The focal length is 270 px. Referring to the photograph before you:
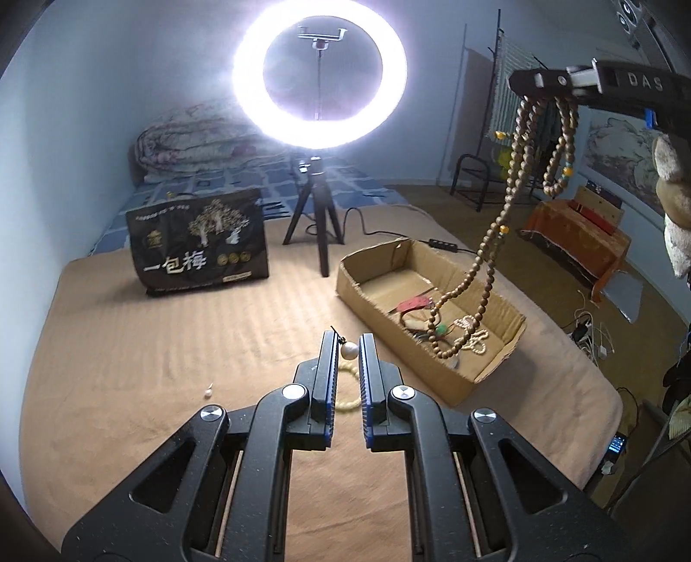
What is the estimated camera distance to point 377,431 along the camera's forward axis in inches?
2.63

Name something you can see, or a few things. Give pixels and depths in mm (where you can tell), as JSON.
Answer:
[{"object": "long strand", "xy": [488, 268]}, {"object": "open cardboard box", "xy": [451, 380], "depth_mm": 261}, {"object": "tan blanket", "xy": [173, 346], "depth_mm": 305}, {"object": "pearl earring", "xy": [349, 349], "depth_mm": 130}, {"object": "pale bead bracelet", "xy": [348, 404]}]

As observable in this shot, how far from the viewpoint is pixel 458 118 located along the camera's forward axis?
73.83 inches

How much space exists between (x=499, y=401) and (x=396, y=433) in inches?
12.34

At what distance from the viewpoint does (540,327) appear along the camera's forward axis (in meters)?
0.40

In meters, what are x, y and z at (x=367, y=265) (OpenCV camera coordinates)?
(0.036, -0.013, 0.444)

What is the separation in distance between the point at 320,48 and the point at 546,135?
2291 millimetres

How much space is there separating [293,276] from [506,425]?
42.7cm

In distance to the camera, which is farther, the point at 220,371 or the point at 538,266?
the point at 538,266

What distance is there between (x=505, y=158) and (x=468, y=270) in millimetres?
1958

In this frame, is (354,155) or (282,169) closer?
(282,169)

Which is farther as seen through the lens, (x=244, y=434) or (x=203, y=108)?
(x=203, y=108)

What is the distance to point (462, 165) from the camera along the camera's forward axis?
197.9cm

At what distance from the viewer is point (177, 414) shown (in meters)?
0.23

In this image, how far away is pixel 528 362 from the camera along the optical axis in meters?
0.33

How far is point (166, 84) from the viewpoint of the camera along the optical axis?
869mm

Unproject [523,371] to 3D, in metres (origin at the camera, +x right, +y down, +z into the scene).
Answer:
(0.269, 0.149, 0.320)

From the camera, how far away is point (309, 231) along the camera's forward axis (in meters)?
0.59
